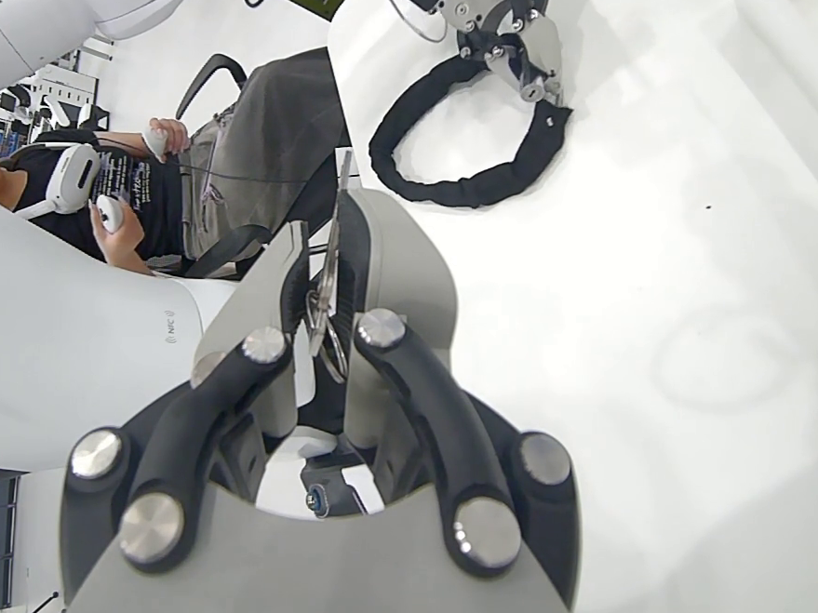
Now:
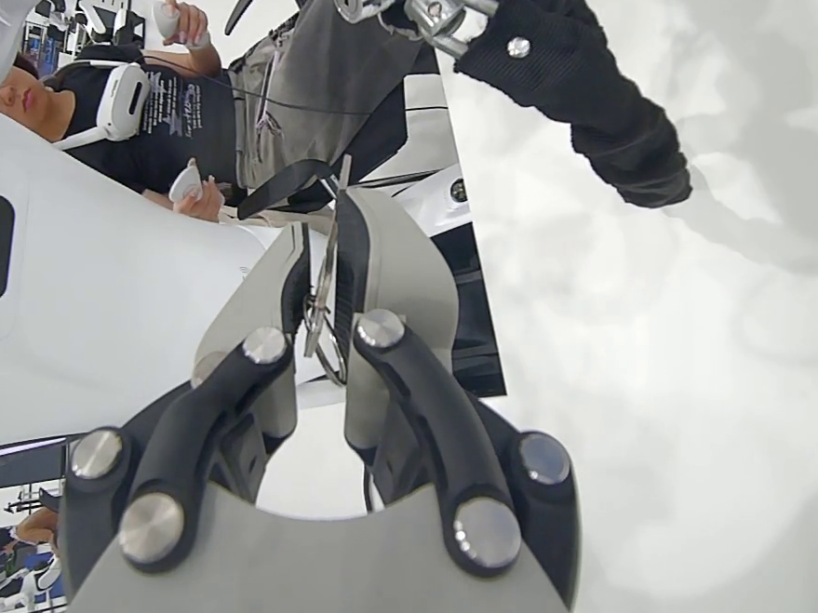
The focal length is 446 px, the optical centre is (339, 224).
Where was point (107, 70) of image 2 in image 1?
[60, 150]
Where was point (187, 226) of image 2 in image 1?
[120, 277]
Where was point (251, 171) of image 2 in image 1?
[197, 241]
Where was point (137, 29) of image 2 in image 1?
[101, 122]
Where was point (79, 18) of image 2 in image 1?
[44, 112]
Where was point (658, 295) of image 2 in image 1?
[532, 304]
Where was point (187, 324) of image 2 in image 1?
[109, 362]
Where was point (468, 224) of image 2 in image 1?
hidden
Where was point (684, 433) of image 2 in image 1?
[568, 427]
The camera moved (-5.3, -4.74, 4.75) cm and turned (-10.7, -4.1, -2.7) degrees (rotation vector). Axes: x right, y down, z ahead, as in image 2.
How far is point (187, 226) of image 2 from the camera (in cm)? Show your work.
Match in image 1: (120, 277)
Lens distortion: small
Corrected for the turn = (120, 277) rotated by (10.7, 4.1, 2.7) degrees = (159, 184)
Disparity in y = 184 − 226 = -42 px
Pixels from centre = 184 − 224 = -40 px
Depth = (focal length × move down − pixels from centre × move ahead) / disparity = (446 × (-4.74) − (-40) × 4.75) / (-42) = (-2114.04 − (-190)) / (-42) = -1924.04 / (-42) = 45.8 cm
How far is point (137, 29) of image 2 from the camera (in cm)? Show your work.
Match in image 1: (101, 122)
Lens distortion: small
Corrected for the turn = (101, 122) rotated by (10.7, 4.1, 2.7) degrees = (134, 24)
Disparity in y = 24 − 29 = -5 px, too small to triangulate
Estimated depth ≈ 517.8 cm
